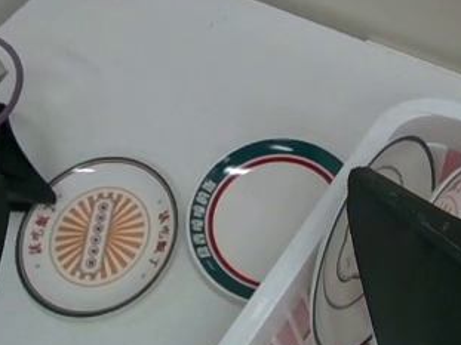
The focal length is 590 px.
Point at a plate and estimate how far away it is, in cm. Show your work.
Pixel: (94, 250)
Endpoints: (45, 307), (151, 168)
Span in pixels = sqrt((151 - 45)**2 + (307 - 168)**2) = 175 px
Real span ~ 17.9 cm
Distance = focal length * real span / span in pixels = 590 * 17.9 / 175 = 60.3 cm
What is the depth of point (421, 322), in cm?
10.0
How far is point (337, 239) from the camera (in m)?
0.422
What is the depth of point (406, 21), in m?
0.644
